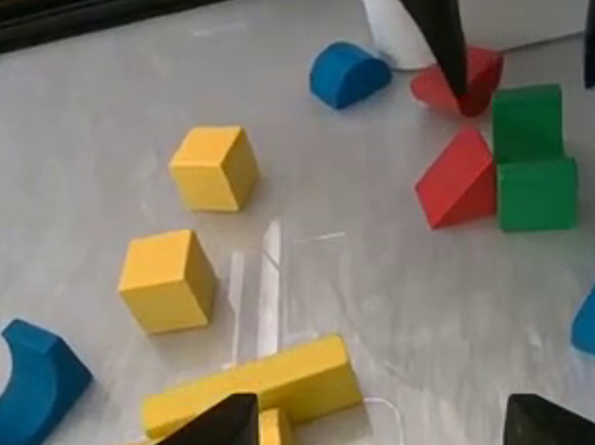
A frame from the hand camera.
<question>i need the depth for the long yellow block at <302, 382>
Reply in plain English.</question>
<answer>Close to 229 millimeters.</answer>
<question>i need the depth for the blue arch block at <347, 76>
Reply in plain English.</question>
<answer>Close to 356 millimeters.</answer>
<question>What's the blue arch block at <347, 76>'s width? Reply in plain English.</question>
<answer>I'd say 35 millimeters.</answer>
